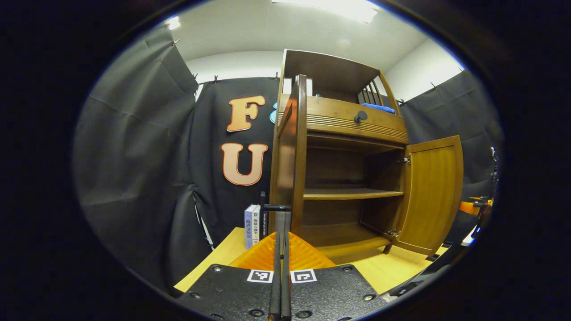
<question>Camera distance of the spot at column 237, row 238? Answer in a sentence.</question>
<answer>The depth of the spot at column 237, row 238 is 59.0 cm.</answer>
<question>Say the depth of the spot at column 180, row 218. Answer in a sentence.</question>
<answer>In this image, the depth of the spot at column 180, row 218 is roughly 65.7 cm.</answer>
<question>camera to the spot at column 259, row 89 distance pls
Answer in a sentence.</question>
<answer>As far as I can tell, the spot at column 259, row 89 is 77.8 cm from the camera.</answer>
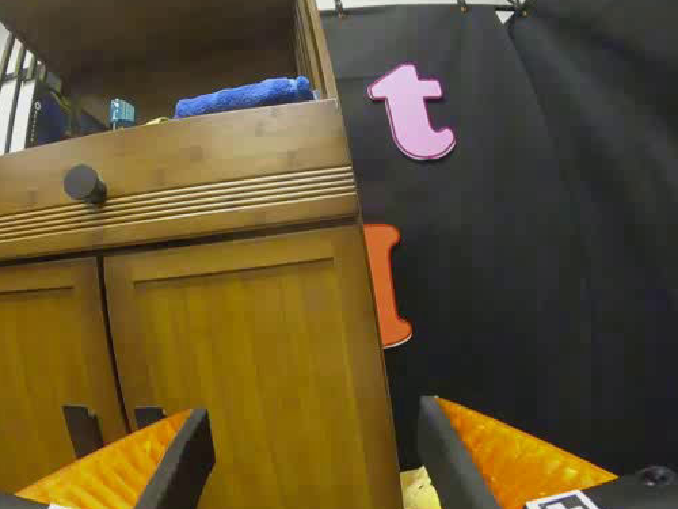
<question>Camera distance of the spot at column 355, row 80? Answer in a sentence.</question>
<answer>The depth of the spot at column 355, row 80 is 111.7 cm.</answer>
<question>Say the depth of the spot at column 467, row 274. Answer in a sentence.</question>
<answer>In this image, the depth of the spot at column 467, row 274 is roughly 107.2 cm.</answer>
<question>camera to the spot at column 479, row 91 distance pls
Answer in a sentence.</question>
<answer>As far as I can tell, the spot at column 479, row 91 is 113.6 cm from the camera.</answer>
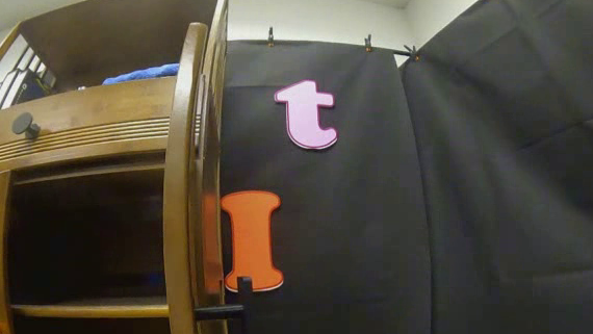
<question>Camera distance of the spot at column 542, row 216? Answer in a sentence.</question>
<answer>The depth of the spot at column 542, row 216 is 64.4 cm.</answer>
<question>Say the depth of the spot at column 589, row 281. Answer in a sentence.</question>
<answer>In this image, the depth of the spot at column 589, row 281 is roughly 46.9 cm.</answer>
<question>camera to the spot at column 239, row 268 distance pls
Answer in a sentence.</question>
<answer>As far as I can tell, the spot at column 239, row 268 is 97.5 cm from the camera.</answer>
